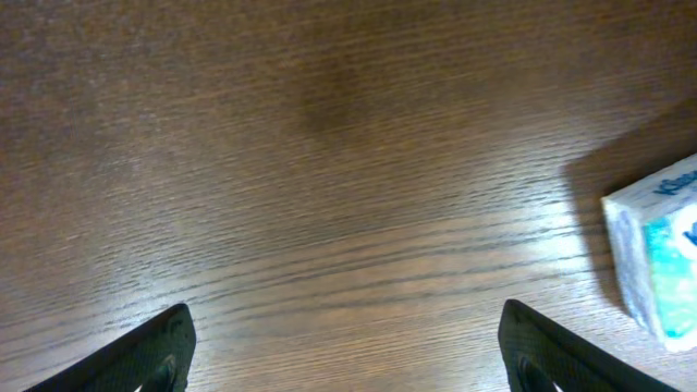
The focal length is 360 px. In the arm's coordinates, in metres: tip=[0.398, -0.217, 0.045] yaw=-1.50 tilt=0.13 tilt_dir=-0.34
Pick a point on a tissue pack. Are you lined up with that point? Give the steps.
Tissue pack: pixel (651, 208)
Where the gripper would land: (340, 237)
Offset right in the picture ≈ 0.112 m
Offset up in the picture ≈ 0.019 m
Picture right, in the arm's axes = (cos(yaw), sin(yaw)) = (cos(-1.50), sin(-1.50)) = (0.071, -0.997)
Picture up, in the arm's axes = (-sin(yaw), cos(yaw)) = (0.997, 0.071)
Move = offset right × picture right + offset up × picture up = 0.112 × (0.071, -0.997) + 0.019 × (0.997, 0.071) = (0.027, -0.110) m
Target = tip + move = (0.398, -0.217) + (0.027, -0.110) = (0.425, -0.327) m
Distance to move = √(0.027² + (-0.110)²) = 0.113 m
Lined up (within 0.02 m)? 0.113 ≥ 0.02, so no
